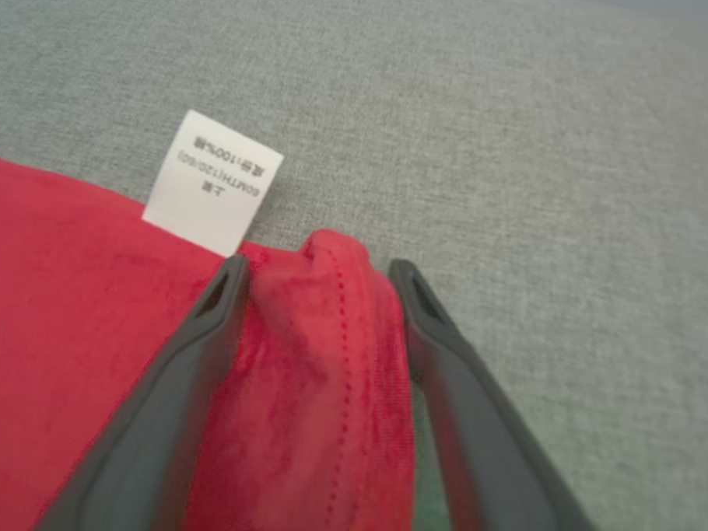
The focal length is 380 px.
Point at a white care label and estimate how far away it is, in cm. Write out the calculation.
Pixel: (213, 182)
Edge pixels: (185, 238), (236, 131)
Span in pixels = √((236 - 185)² + (238 - 131)²) = 119 px
True span ≈ 3.0 cm
Depth = focal length · true span / span in pixels = 380 · 3.0 / 119 = 9.6 cm
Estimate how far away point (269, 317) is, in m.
0.09
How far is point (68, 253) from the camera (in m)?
0.10
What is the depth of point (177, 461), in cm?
6.3
